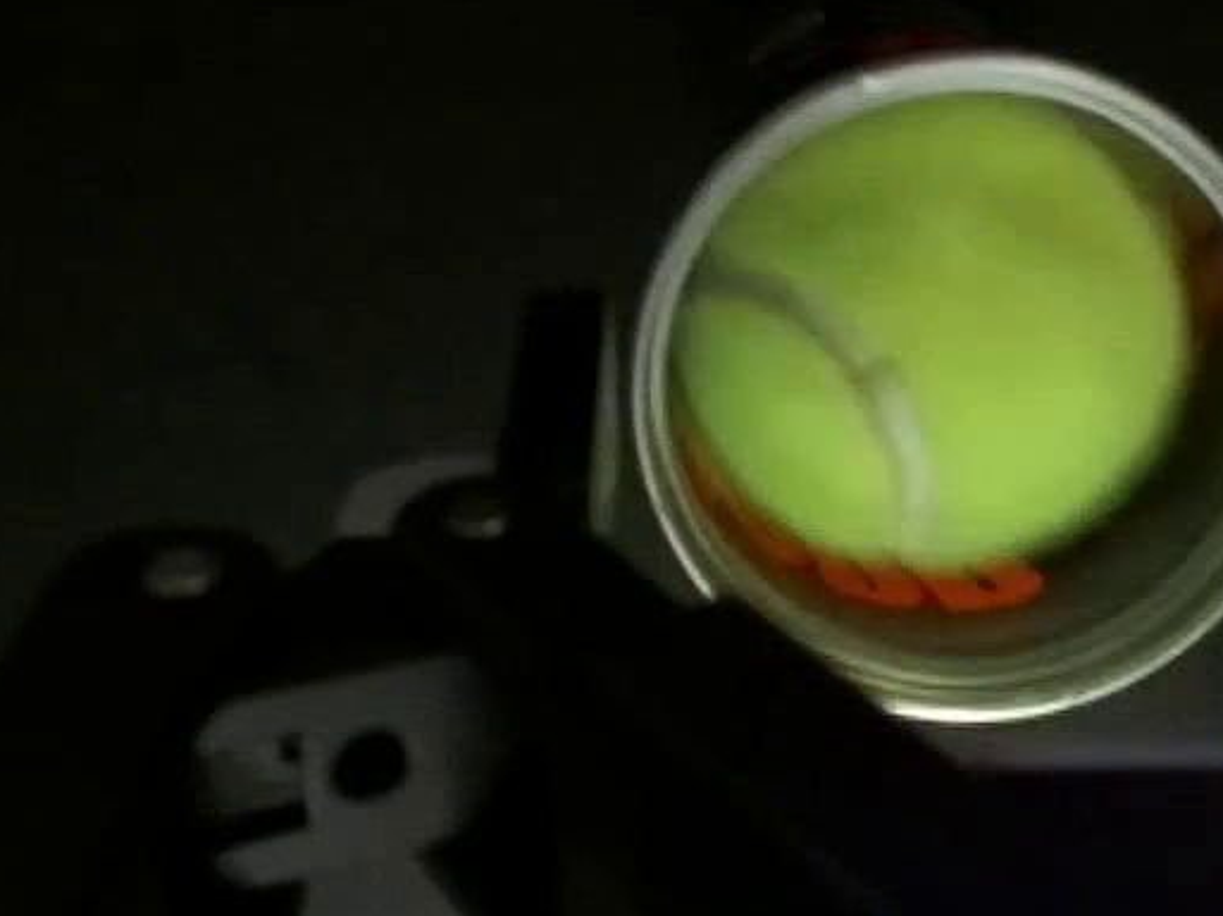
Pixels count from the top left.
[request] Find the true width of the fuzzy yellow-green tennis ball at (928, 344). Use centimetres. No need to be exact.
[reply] 6
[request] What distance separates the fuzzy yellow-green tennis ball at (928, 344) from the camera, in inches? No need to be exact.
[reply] 8
